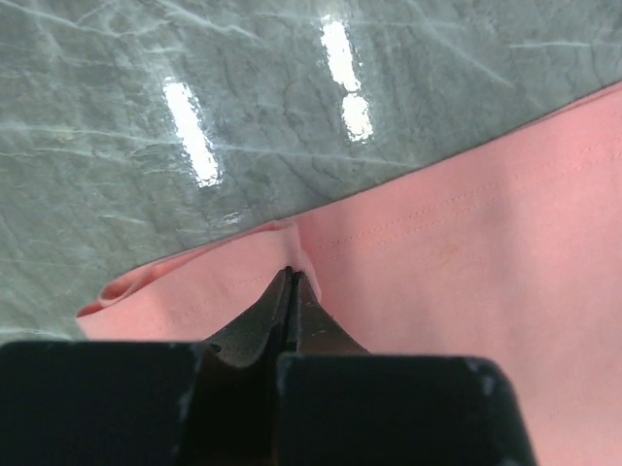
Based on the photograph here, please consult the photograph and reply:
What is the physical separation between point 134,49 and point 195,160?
4.7 cm

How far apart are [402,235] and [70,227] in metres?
0.146

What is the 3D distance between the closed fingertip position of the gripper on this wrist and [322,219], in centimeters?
3.1

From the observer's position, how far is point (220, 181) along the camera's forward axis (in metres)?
0.160

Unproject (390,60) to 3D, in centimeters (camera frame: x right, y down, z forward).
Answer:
(3.1, -6.8, 14.7)

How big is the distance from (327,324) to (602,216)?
0.482ft

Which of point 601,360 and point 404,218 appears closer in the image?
point 404,218

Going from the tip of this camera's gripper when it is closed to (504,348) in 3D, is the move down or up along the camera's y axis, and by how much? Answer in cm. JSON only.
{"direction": "down", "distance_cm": 3.8}

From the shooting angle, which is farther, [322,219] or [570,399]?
[570,399]

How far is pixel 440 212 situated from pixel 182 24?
0.128 m

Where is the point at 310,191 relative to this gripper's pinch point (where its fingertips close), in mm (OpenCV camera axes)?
(6, -36, 13)

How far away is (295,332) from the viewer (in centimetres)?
8.7

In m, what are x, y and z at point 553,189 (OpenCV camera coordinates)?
(0.105, -0.020, 0.161)

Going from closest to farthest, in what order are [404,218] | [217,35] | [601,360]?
[217,35]
[404,218]
[601,360]

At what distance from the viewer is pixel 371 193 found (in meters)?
0.162

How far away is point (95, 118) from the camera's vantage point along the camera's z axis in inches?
5.99

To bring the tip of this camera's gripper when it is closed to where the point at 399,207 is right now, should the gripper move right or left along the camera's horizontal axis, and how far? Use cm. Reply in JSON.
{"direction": "right", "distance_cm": 4.5}

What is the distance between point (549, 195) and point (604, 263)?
4.4cm

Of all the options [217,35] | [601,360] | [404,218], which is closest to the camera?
[217,35]

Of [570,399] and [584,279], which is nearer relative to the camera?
[584,279]

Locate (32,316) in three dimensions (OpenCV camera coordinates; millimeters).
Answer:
(-132, 39, 180)

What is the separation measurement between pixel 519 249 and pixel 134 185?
171mm

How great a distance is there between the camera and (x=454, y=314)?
0.587 ft

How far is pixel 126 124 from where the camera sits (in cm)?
15.3

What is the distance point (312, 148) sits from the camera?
0.514 ft

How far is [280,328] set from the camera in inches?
3.54

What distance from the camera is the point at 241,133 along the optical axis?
15.5cm
